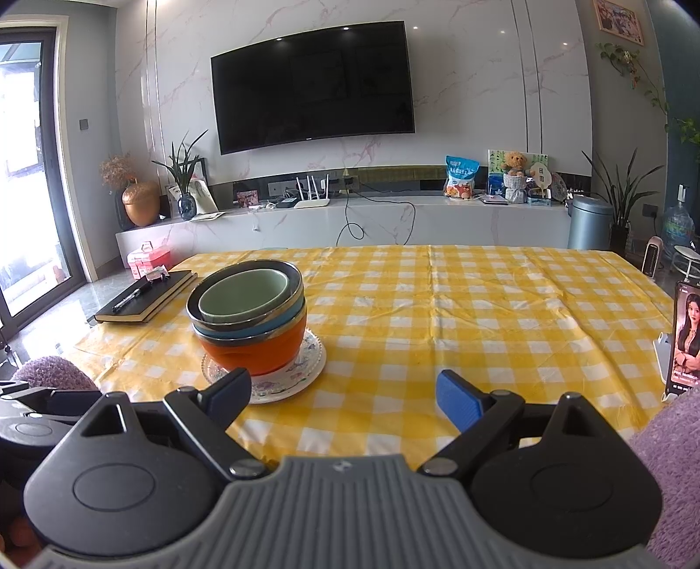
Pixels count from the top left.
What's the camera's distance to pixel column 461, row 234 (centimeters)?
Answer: About 165.7cm.
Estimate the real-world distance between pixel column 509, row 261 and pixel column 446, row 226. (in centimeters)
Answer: I get 110.2cm.
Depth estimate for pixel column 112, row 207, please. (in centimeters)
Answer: It's 212.0cm away.
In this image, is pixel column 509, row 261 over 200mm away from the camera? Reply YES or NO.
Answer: YES
